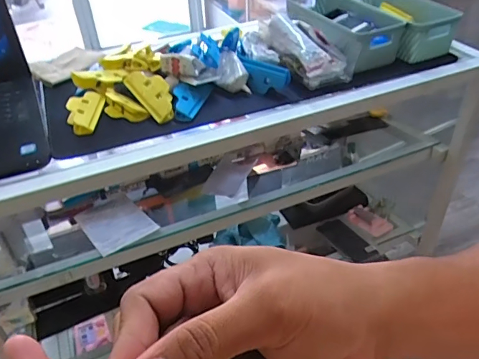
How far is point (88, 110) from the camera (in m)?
0.61
